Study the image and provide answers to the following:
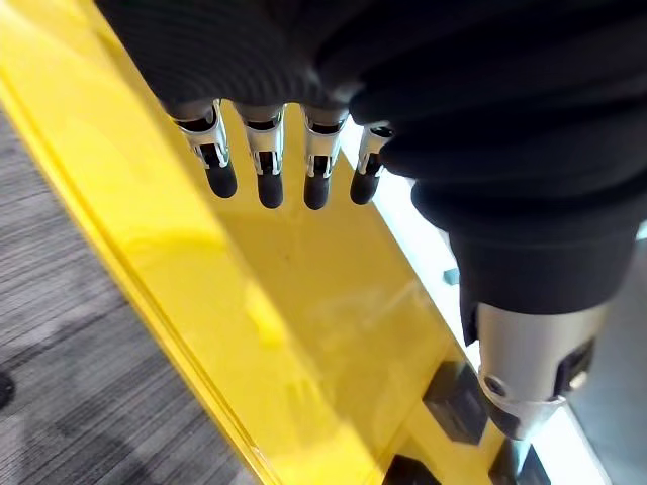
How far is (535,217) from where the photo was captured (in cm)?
6.9

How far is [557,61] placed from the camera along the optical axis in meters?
0.047

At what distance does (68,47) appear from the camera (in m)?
0.347

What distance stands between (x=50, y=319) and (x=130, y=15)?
0.584 m

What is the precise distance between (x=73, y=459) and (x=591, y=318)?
639mm

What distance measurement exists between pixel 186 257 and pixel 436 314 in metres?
0.438

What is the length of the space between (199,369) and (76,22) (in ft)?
1.438

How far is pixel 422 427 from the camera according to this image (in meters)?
0.476

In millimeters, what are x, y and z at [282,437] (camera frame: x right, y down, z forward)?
(-59, 232, 379)

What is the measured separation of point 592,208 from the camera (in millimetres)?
64

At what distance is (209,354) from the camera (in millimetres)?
360

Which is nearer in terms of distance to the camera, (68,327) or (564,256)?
(564,256)

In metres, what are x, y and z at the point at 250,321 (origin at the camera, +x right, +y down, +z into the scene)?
(-0.102, 0.090, 0.388)

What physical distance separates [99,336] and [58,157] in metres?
0.308

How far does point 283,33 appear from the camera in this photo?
0.056 metres

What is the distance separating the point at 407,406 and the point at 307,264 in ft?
0.904

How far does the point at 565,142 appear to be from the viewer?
0.055 m

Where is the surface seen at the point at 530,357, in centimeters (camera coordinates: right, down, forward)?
(6.6, 3.5, 10.0)

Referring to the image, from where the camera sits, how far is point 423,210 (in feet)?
0.284

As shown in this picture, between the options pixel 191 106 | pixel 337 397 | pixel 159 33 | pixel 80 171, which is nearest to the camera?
pixel 159 33

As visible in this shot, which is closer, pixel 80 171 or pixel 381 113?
pixel 381 113

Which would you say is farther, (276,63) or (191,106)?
(191,106)

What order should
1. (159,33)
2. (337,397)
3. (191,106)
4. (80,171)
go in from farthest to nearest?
(337,397) > (80,171) > (191,106) > (159,33)
